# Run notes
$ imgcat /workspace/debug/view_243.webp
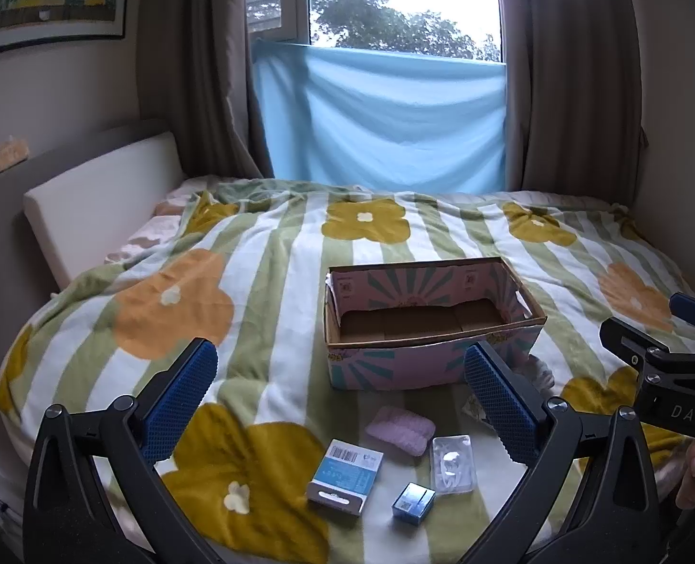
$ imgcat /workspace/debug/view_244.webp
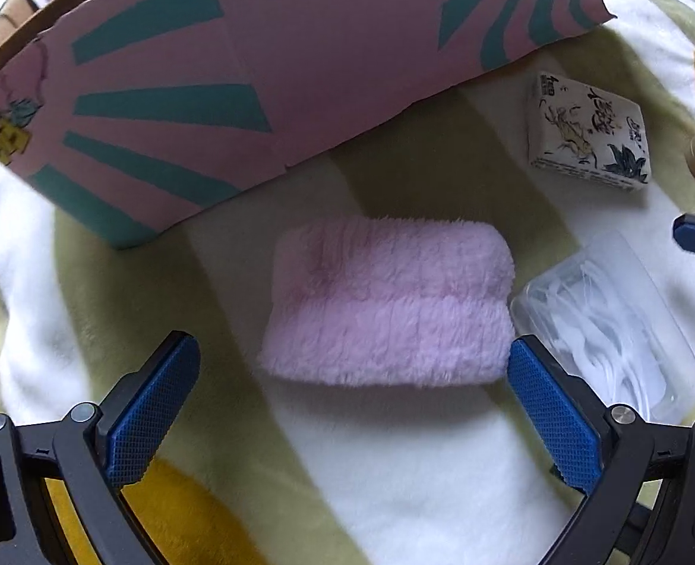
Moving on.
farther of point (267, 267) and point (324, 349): point (267, 267)
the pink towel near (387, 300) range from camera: 104 millimeters
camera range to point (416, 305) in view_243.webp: 488 millimeters
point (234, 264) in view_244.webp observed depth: 138 millimeters
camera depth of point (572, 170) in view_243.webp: 843 millimeters
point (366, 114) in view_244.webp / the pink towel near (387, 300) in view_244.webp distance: 74 millimeters
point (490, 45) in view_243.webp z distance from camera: 775 millimeters
